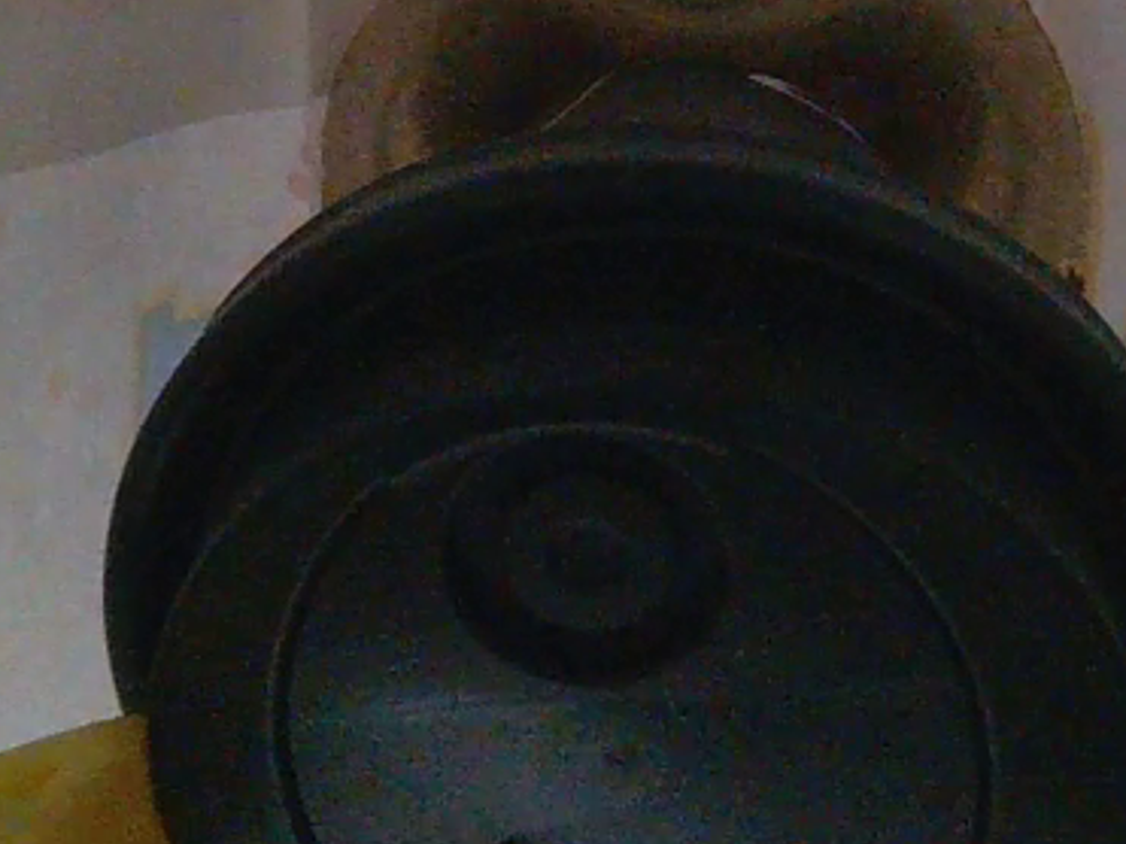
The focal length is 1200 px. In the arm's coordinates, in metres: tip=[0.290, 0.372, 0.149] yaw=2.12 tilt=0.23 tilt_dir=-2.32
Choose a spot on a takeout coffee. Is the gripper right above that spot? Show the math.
Takeout coffee: at (669, 605)
Where the gripper would land: (642, 785)
Gap right in the picture ~ 0.003 m
Gap up in the picture ~ 0.020 m
Picture right, in the arm's axes = (cos(yaw), sin(yaw)) = (cos(2.12), sin(2.12)) = (-0.522, 0.853)
Picture up, in the arm's axes = (-sin(yaw), cos(yaw)) = (-0.853, -0.522)
Move = gap right * picture right + gap up * picture up = 0.003 * (-0.522, 0.853) + 0.020 * (-0.853, -0.522) = (-0.019, -0.008) m
Target = tip + move = (0.290, 0.372) + (-0.019, -0.008) = (0.271, 0.364) m
Length of the move = sqrt((-0.019)**2 + (-0.008)**2) = 0.021 m
Lined up (within 0.02 m)? 0.021 >= 0.02, so no
